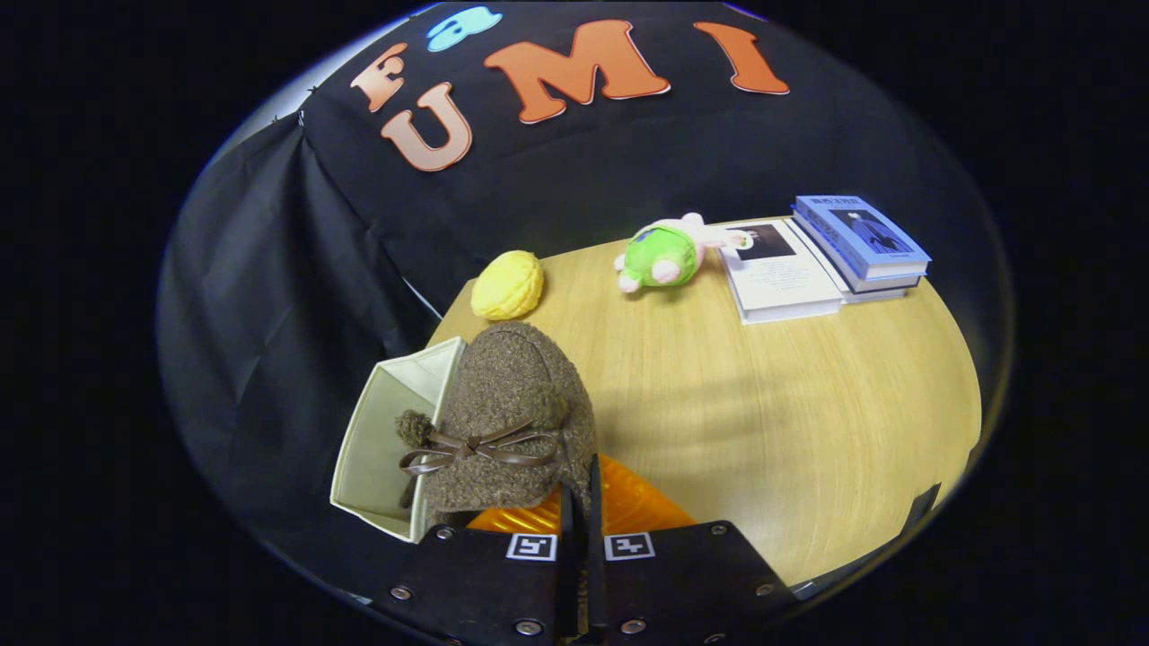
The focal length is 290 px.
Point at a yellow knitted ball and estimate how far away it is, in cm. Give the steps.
Position in the image: (508, 284)
Opposite edges: (474, 286), (543, 286)
Size in the image = 543 - 474 = 69 px
Physical size ~ 14.1 cm
Depth = focal length * physical size / size in the image = 290 * 14.1 / 69 = 59.3 cm
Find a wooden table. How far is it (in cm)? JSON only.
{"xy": [790, 404], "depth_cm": 27.2}
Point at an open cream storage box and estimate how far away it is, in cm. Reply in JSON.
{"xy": [377, 449], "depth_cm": 31.1}
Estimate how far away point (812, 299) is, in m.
0.315
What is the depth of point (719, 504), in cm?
23.1
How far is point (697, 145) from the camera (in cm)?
49.4
